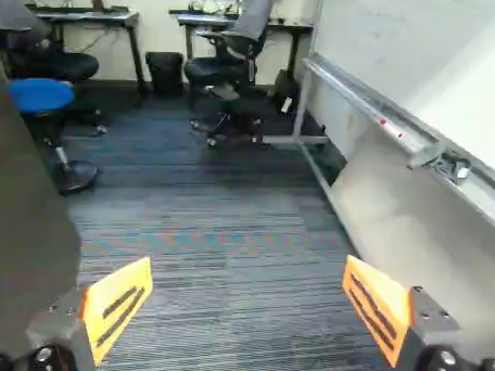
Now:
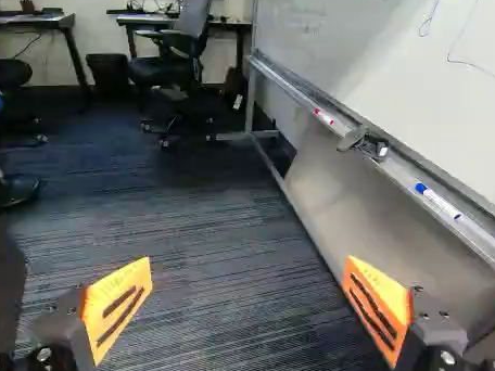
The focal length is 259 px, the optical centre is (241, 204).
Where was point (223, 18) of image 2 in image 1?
[280, 21]
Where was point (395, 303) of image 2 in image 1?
on the gripper
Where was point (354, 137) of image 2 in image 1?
[428, 154]
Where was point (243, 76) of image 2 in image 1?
[294, 79]
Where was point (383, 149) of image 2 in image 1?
[463, 170]
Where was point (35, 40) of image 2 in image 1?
[102, 36]
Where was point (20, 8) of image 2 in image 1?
[90, 5]
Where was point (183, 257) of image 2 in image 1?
[223, 258]
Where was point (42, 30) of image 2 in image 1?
[109, 28]
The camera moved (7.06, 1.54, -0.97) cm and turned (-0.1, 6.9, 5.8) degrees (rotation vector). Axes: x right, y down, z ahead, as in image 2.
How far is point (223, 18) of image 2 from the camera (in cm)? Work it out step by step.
In image 1: (280, 21)
Lens distortion: small
With the camera's turn undone = (280, 21) rotated by (0.1, -6.9, -5.8) degrees = (230, 20)
Disparity in x = 230 - 223 = 7 px, too small to triangulate
Depth by eye ≈ 261.4 cm
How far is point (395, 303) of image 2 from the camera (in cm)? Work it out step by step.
In image 1: it moves with the camera, so can't triangulate
Depth by eye ≈ 13.1 cm
